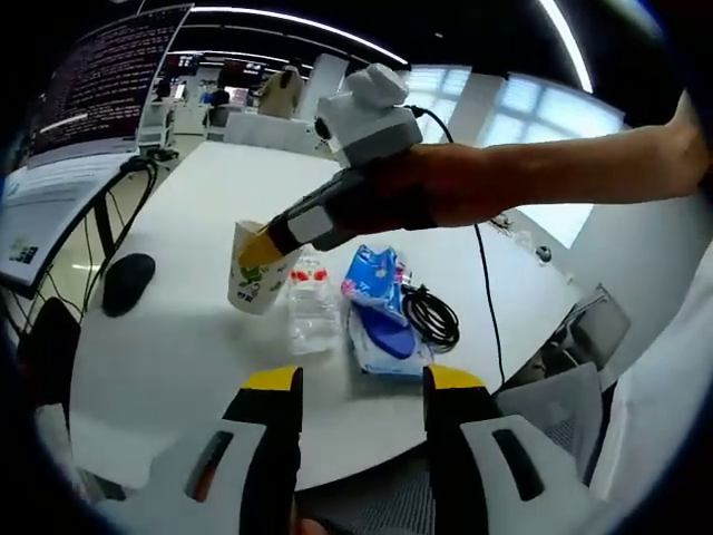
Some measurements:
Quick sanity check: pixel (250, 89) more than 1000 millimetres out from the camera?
Yes.
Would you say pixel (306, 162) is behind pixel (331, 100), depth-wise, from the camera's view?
Yes.
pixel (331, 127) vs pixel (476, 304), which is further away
pixel (476, 304)
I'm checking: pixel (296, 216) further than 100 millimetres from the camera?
Yes.
